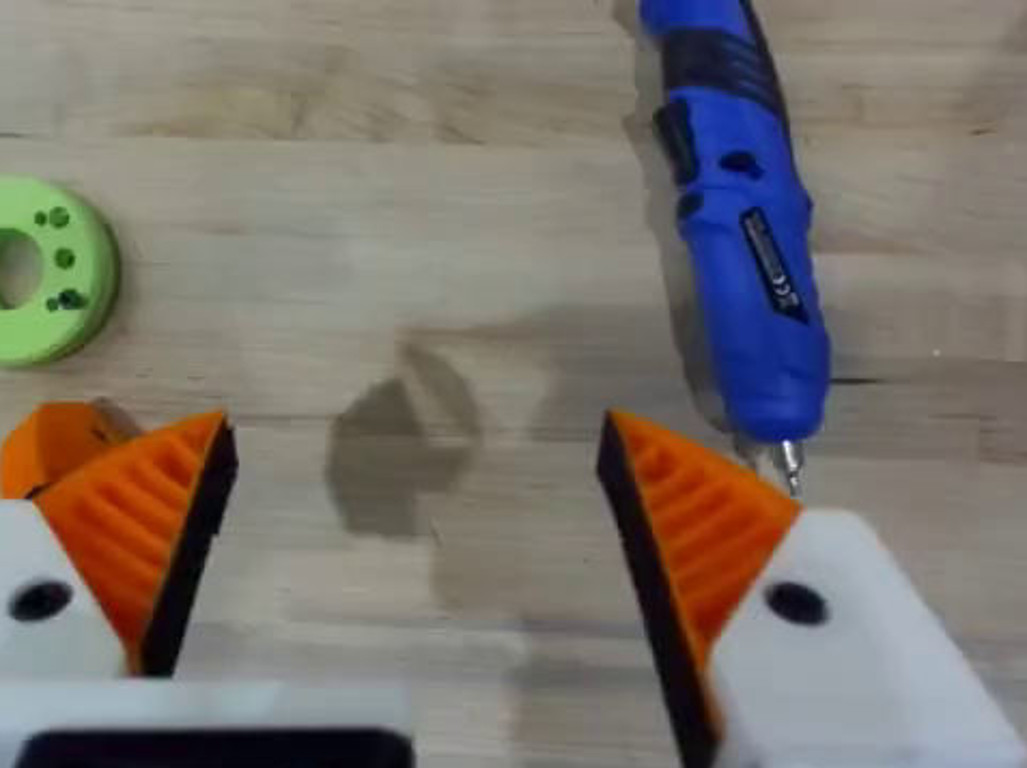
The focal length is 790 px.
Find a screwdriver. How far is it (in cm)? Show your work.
Location: (739, 216)
Edge pixels: (680, 233), (810, 205)
Apparent size = sqrt((810 - 680)**2 + (233 - 205)**2) = 133 px
Actual size ~ 5.2 cm
Depth = focal length * actual size / apparent size = 790 * 5.2 / 133 = 30.9 cm
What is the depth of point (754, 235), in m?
0.319
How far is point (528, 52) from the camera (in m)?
0.369
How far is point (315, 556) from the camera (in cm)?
37.4
